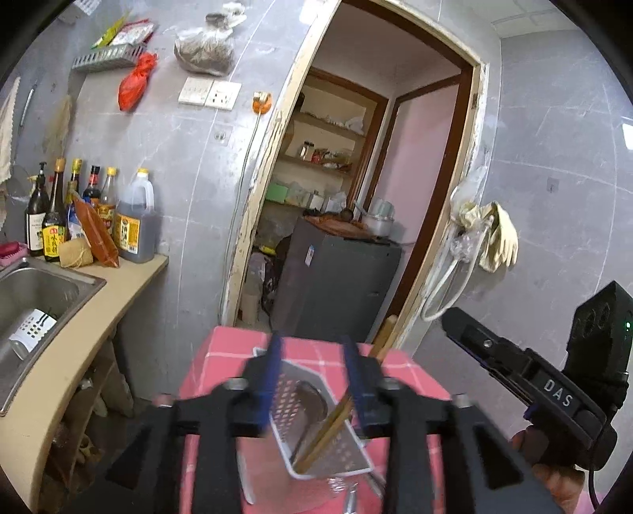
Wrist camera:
### Where along the depth axis is the pink checked tablecloth near (233,356), counting from the camera?
Options: 20.7 centimeters | 73.0 centimeters | 11.0 centimeters | 38.9 centimeters
38.9 centimeters

### closer to camera: the surface at (235,433) or the surface at (398,162)?
Options: the surface at (398,162) | the surface at (235,433)
the surface at (235,433)

### Estimate the distance from the camera to the surface at (426,105).
Options: 172.8 centimeters | 86.7 centimeters | 122.4 centimeters | 61.4 centimeters
122.4 centimeters

### camera-to-surface at (315,140) minus camera-to-surface at (501,250)?
Options: 189.0 centimeters | 124.3 centimeters
124.3 centimeters

### I'd like the distance from the camera to the surface at (445,412).
Options: 16.2 centimeters | 10.3 centimeters | 6.6 centimeters | 25.2 centimeters
6.6 centimeters

### depth of the surface at (383,252)
Options: 68.4 centimeters | 127.1 centimeters
127.1 centimeters

